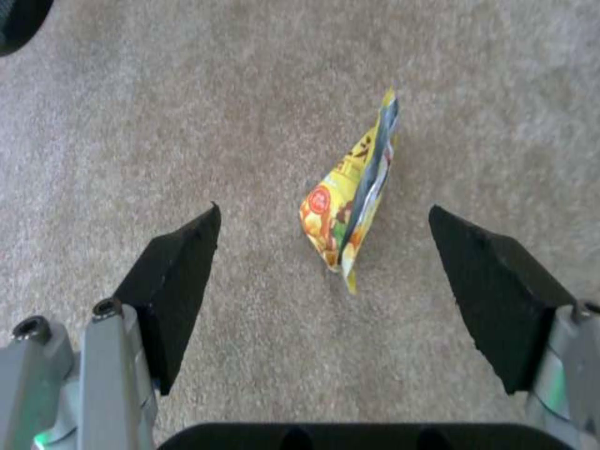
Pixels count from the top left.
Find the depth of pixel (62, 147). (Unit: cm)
About 35.2 cm
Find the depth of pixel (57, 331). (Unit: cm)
About 8.0 cm
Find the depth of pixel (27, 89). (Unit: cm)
About 40.8 cm
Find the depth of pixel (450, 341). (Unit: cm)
About 19.2 cm
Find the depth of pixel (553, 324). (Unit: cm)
About 7.6 cm
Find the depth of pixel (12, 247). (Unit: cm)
About 33.0 cm
